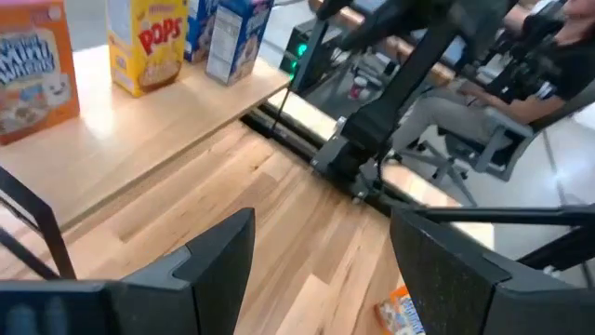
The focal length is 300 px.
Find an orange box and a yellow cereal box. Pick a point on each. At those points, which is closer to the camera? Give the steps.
Orange box: at (38, 83), depth ≈ 25.1 cm
Yellow cereal box: at (147, 24), depth ≈ 30.6 cm
Depths: 25.1 < 30.6
Answer: orange box
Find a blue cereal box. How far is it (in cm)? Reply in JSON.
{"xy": [243, 14], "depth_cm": 36.1}
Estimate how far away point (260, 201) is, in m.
0.51
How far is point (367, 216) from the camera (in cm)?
57.7
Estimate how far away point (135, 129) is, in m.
0.33
